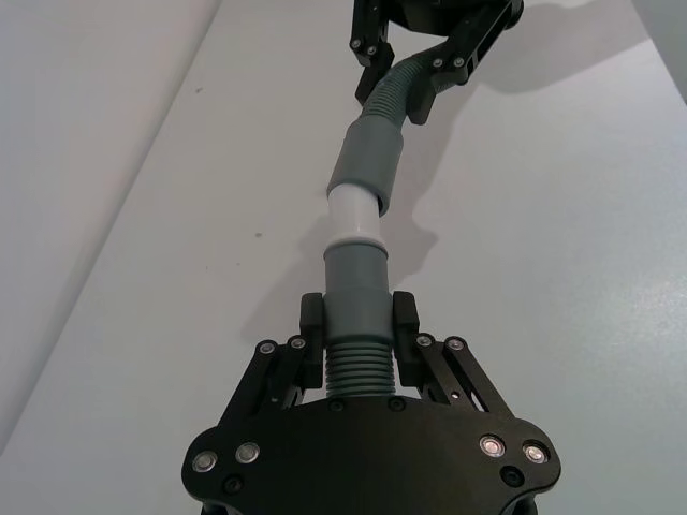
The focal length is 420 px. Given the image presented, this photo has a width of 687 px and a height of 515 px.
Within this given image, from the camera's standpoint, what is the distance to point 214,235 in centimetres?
36.8

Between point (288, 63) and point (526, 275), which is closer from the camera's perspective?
point (526, 275)

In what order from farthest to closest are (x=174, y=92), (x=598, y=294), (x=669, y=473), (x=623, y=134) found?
(x=174, y=92)
(x=623, y=134)
(x=598, y=294)
(x=669, y=473)

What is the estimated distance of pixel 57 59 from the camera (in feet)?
1.418

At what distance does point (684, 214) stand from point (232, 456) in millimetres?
357

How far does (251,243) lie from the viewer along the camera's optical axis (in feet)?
1.159

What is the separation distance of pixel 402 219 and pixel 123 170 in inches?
13.41

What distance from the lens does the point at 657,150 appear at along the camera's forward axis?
1.174 ft

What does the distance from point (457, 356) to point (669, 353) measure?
18.4cm

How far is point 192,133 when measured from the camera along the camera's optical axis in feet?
1.626

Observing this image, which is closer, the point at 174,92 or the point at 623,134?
the point at 623,134

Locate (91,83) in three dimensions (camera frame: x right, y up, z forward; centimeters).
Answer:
(-28.7, 20.1, 47.8)

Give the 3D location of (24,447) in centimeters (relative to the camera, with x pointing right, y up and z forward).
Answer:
(-20.1, -12.0, 26.4)

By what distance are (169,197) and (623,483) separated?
412mm

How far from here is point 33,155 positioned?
386mm

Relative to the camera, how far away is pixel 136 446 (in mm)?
253

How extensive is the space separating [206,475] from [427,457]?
53 millimetres

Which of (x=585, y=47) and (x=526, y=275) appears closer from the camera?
(x=526, y=275)

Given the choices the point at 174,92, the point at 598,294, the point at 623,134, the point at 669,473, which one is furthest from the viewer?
the point at 174,92

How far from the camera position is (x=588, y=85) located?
1.419 feet

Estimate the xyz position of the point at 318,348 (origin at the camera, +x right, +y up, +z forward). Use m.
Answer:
(-0.009, -0.031, 0.149)

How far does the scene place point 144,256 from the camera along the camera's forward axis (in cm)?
36.5
